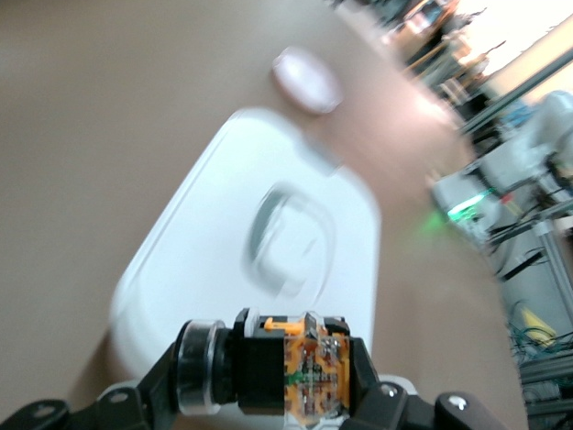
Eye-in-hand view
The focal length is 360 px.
farther from lens, the spot at [126, 187] or the spot at [421, 235]	the spot at [421, 235]
the spot at [101, 276] distance to camera	39.1 cm
lens-to-spot at [213, 357] distance	12.7 cm
the spot at [483, 192] camera distance	95.6 cm
the spot at [41, 221] or the spot at [271, 101] farther away	the spot at [271, 101]
